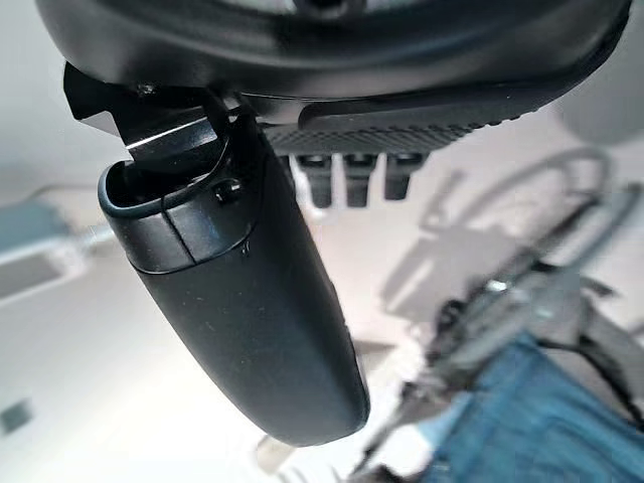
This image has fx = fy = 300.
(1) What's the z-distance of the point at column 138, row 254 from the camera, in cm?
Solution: I'd say 6.2 cm.
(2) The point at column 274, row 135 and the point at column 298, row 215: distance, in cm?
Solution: Best guess: 2.3 cm.
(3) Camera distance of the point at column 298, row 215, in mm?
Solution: Somewhere near 79 mm.
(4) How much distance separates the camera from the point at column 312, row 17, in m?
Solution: About 0.047 m.
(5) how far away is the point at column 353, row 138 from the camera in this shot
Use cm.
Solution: Somewhere near 8.2 cm.
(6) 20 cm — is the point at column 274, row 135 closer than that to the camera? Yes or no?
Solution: Yes
